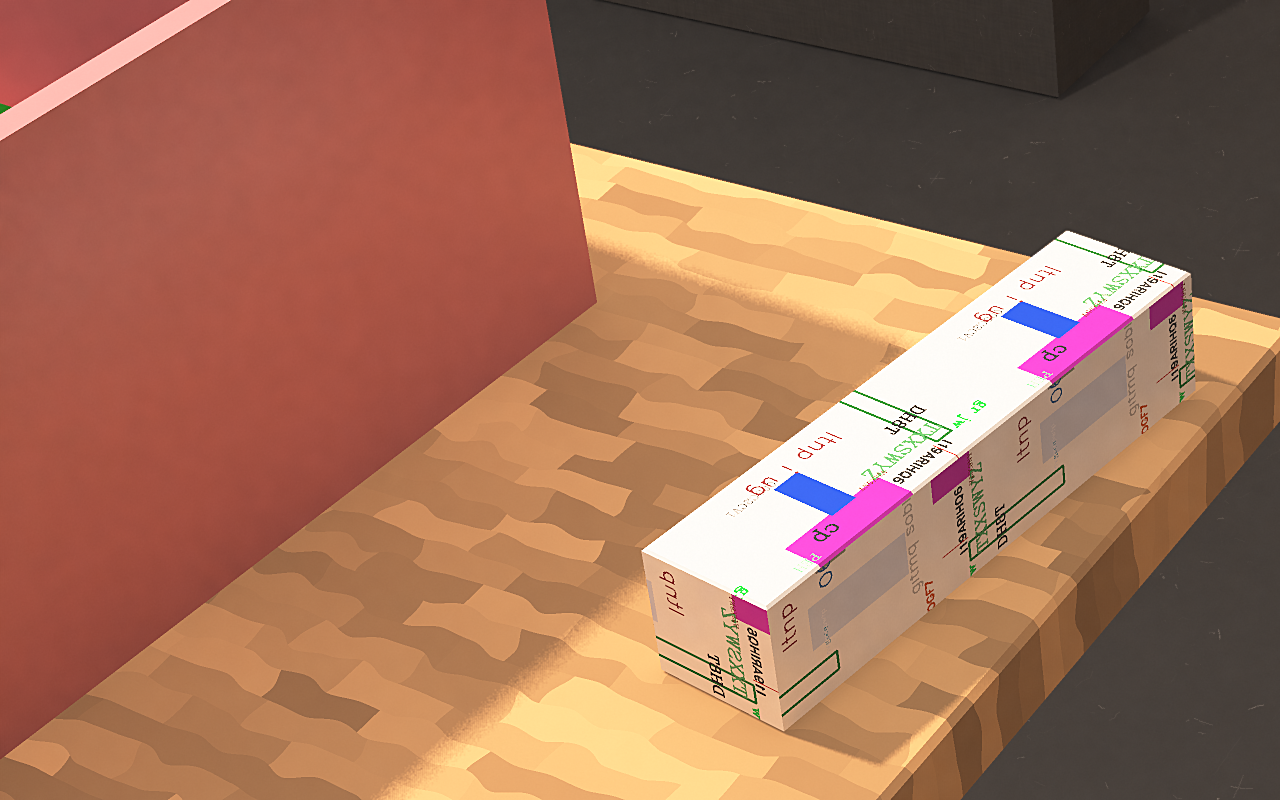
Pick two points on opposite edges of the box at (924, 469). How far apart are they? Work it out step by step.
Actual span ≈ 6.1 cm
Edge pixels: (857, 388), (995, 555)
Span in pixels = √((995 - 857)² + (555 - 388)²) = 217 px
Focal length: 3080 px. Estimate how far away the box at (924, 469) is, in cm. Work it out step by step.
Distance = focal length · actual span / span in pixels = 3080 · 6.1 / 217 = 86.6 cm
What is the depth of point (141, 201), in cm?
84.1
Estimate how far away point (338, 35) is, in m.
0.882
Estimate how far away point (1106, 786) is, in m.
1.788
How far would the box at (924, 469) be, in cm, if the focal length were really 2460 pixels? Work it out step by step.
Distance = focal length · actual span / span in pixels = 2460 · 6.1 / 217 = 69.2 cm
